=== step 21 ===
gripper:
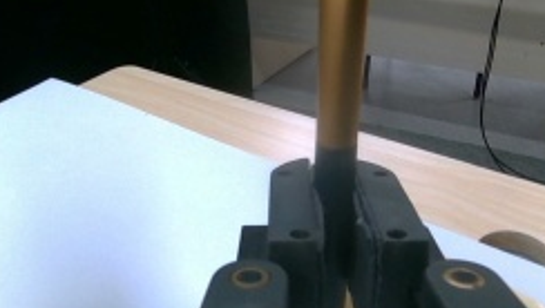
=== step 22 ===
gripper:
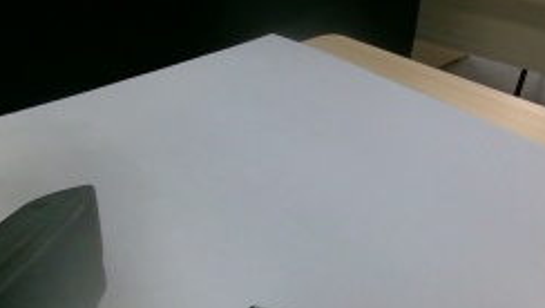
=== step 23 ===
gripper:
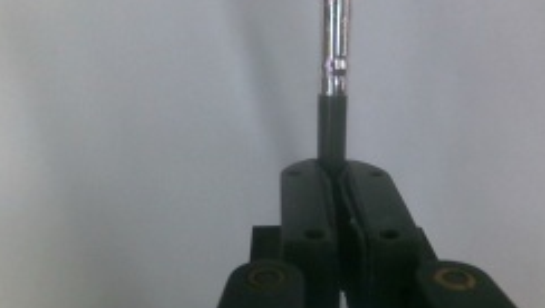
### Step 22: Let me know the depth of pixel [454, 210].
The depth is 32.0 centimeters.

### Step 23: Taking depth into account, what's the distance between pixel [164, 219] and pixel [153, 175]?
Straight line: 1.5 centimeters.

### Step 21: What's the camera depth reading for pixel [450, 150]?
Roughly 149.5 centimeters.

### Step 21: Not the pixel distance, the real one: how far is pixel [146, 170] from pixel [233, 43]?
Around 105.2 centimeters, point to point.

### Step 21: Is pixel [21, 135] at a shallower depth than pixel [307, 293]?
no

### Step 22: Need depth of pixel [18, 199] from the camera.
Around 37.1 centimeters.

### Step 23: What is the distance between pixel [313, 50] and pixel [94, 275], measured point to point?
approx 10.0 centimeters

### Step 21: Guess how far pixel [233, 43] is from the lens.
140.8 centimeters from the camera.

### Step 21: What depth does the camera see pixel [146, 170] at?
Maybe 41.0 centimeters.

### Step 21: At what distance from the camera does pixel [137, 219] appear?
Somewhere near 35.8 centimeters.

